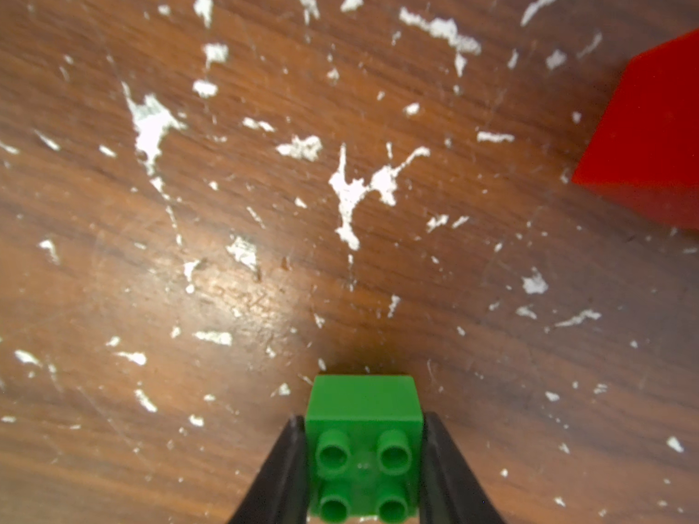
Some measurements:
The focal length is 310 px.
<question>Looking at this photo, what's the depth of the surface at column 551, row 58?
1) 4.3cm 2) 7.9cm</question>
<answer>2)</answer>
<question>Looking at this photo, what's the depth of the surface at column 128, row 449?
1) 18.8cm 2) 11.1cm 3) 32.0cm 4) 54.3cm</question>
<answer>2)</answer>
<question>Looking at this photo, what's the depth of the surface at column 394, row 352?
1) 4.4cm 2) 3.0cm 3) 9.9cm 4) 6.6cm</question>
<answer>3)</answer>
<question>Looking at this photo, what's the depth of the surface at column 175, row 169?
1) 8.8cm 2) 4.5cm</question>
<answer>1)</answer>
<question>Looking at this photo, what's the depth of the surface at column 87, row 271?
1) 9.6cm 2) 18.9cm 3) 4.9cm 4) 2.5cm</question>
<answer>1)</answer>
<question>Looking at this photo, what's the depth of the surface at column 489, row 472?
1) 19.2cm 2) 10.9cm 3) 6.2cm 4) 33.8cm</question>
<answer>2)</answer>
